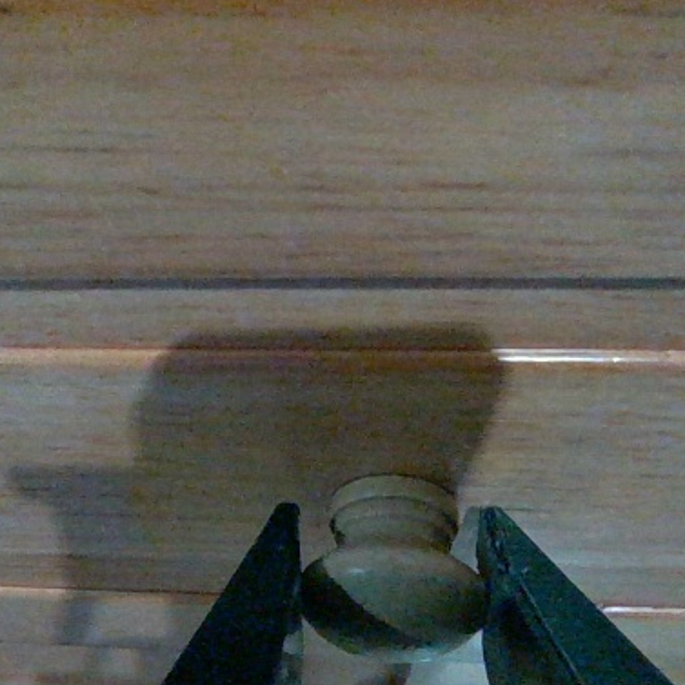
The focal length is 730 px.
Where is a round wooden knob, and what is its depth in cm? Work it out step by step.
Position in the image: (391, 598)
Edges: (383, 656), (413, 476)
Span in pixels = √((413 − 383)² + (656 − 476)²) = 182 px
Actual span ≈ 2.3 cm
Depth = focal length × actual span ÷ span in pixels = 730 × 2.3 ÷ 182 = 9.2 cm
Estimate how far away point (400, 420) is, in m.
0.091
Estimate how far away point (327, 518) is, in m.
0.107
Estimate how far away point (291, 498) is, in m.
0.105
